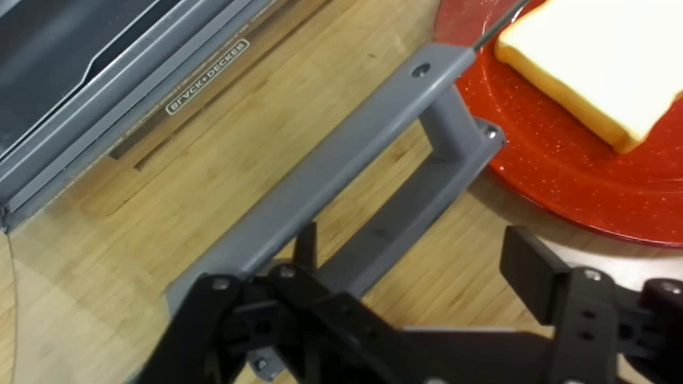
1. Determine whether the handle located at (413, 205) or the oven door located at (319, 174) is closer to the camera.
The oven door.
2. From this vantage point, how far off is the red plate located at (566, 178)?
25.2 centimetres.
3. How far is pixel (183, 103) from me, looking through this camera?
33.1 centimetres.
